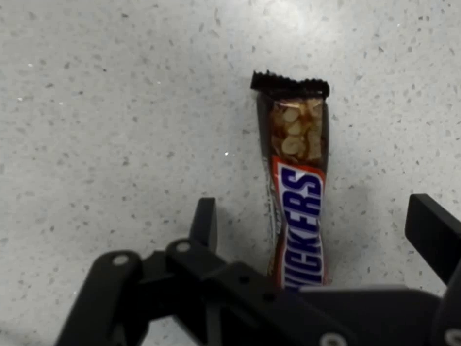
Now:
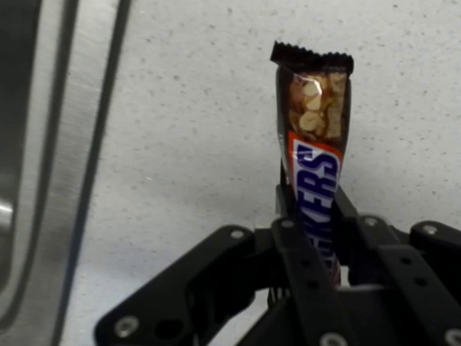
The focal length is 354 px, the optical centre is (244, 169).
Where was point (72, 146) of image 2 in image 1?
out of view
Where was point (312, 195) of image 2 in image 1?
moved
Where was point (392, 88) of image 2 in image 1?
[117, 137]
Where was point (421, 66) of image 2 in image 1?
[164, 114]
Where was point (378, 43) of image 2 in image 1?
[94, 63]
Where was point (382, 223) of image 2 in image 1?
on the gripper
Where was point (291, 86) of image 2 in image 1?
moved
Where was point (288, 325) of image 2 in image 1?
on the gripper
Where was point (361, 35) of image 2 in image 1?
[66, 45]
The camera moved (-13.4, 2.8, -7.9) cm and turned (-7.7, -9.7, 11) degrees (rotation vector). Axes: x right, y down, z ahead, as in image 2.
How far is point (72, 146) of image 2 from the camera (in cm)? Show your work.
Same point in image 1: out of view, so can't triangulate
Estimated depth ≈ 24.2 cm
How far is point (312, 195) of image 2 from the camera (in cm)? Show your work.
Same point in image 1: it moved, so can't triangulate
Estimated depth ≈ 14.7 cm
